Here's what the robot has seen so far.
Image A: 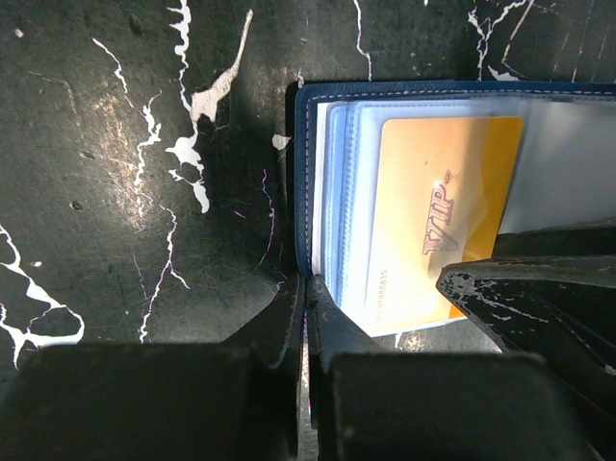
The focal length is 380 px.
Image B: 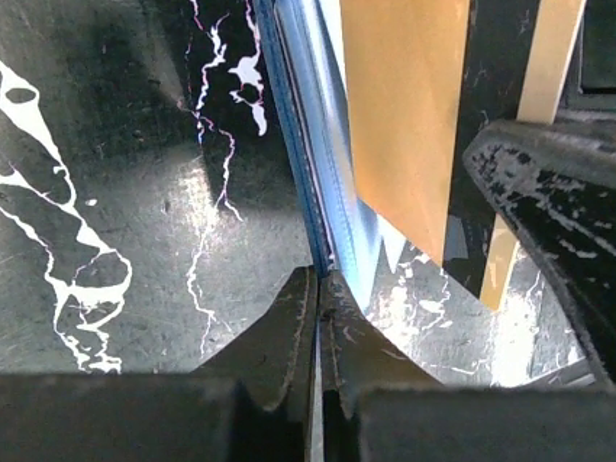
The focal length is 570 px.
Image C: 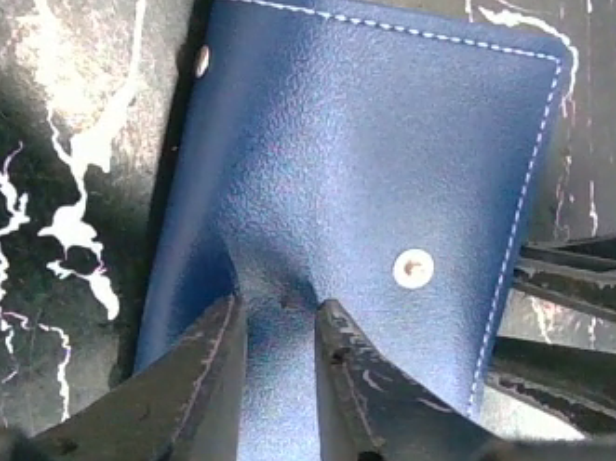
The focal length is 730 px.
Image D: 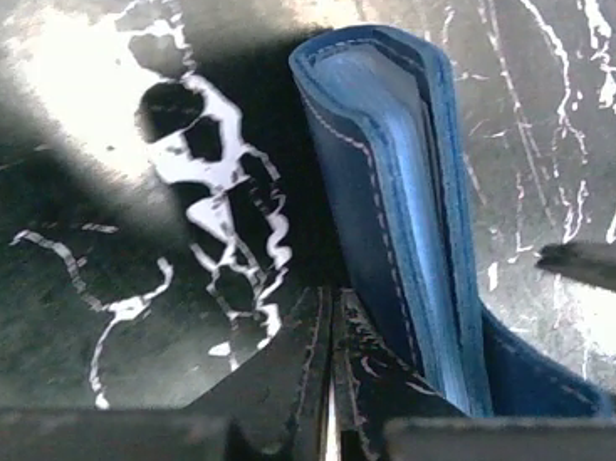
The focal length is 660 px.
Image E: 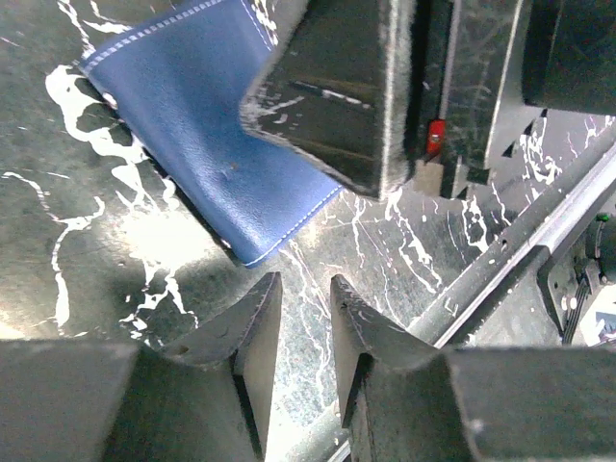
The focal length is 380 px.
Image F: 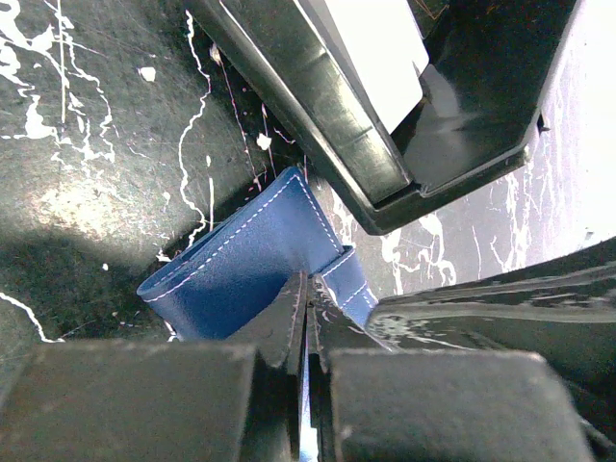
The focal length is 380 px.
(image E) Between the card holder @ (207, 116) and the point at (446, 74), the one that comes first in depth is the point at (446, 74).
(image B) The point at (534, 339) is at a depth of 0.30 m.
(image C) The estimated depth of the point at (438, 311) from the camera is 0.16 m.
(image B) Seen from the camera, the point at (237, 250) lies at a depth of 0.21 m.
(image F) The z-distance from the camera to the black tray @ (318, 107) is 0.12 m.
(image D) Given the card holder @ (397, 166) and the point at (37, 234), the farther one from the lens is the point at (37, 234).
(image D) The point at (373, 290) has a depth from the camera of 0.13 m.
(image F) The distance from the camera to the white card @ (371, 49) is 0.16 m.
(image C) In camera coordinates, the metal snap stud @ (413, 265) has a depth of 0.15 m.
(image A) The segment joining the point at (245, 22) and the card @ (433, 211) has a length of 0.09 m.
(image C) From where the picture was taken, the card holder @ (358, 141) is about 0.14 m away.
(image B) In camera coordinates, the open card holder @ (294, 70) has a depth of 0.12 m.
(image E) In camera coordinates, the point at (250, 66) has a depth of 0.16 m.
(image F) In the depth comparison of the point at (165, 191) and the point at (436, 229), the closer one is the point at (165, 191).
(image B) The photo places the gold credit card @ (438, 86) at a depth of 0.11 m.
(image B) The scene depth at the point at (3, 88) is 0.15 m.
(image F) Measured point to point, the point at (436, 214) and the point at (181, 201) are 0.17 m apart.
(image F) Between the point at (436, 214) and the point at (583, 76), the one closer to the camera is the point at (436, 214).
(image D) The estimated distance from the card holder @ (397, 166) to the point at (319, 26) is 0.06 m.
